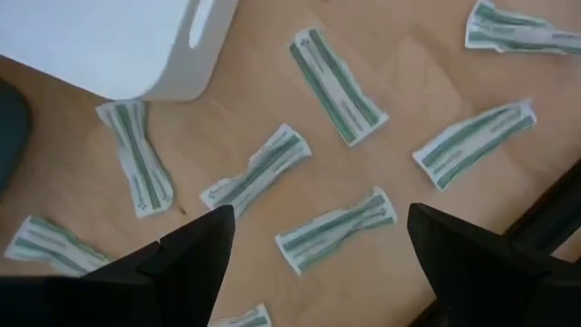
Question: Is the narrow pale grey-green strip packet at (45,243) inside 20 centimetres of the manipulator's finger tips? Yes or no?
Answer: no

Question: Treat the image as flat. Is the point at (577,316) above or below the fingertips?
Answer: below

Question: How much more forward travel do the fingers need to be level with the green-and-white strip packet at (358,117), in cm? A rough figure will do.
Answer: 12 centimetres

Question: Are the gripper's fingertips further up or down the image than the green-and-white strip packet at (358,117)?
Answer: down

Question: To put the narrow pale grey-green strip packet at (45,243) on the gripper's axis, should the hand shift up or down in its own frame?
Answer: down

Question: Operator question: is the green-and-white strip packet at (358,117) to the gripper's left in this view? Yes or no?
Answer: no

